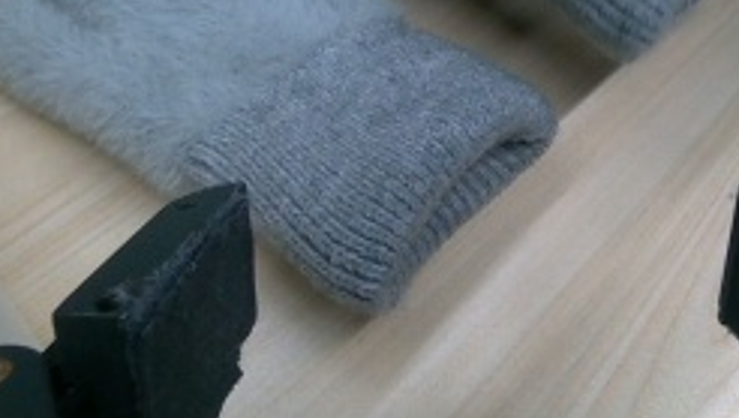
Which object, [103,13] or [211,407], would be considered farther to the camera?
[103,13]

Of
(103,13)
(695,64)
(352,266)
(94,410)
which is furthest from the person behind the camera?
(695,64)

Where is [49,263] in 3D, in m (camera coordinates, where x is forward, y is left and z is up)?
(0.180, 0.083, -0.014)

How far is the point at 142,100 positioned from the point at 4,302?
61 millimetres

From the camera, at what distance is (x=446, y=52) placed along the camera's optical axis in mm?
185

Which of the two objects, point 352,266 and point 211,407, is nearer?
point 211,407

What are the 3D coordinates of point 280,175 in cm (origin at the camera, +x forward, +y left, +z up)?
(15.7, 2.0, 0.8)

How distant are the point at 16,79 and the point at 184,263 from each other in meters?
0.156

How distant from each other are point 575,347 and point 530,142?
5.6 cm

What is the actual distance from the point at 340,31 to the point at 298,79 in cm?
2.4

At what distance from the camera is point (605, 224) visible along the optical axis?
185mm

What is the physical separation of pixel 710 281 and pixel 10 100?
0.709 ft

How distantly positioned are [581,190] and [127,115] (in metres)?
0.129

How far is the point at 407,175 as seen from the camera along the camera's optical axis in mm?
153

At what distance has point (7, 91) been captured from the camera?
209mm

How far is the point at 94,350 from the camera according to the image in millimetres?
69

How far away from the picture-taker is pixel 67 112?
0.631ft

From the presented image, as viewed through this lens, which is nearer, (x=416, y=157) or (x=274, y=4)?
(x=416, y=157)

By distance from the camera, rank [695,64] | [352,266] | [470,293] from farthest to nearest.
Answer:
1. [695,64]
2. [470,293]
3. [352,266]

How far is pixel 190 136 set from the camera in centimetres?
16.9

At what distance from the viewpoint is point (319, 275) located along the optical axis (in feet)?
0.495

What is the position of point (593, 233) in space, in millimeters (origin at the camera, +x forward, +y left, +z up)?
(183, -65, -7)

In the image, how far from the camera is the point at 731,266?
3.64 inches
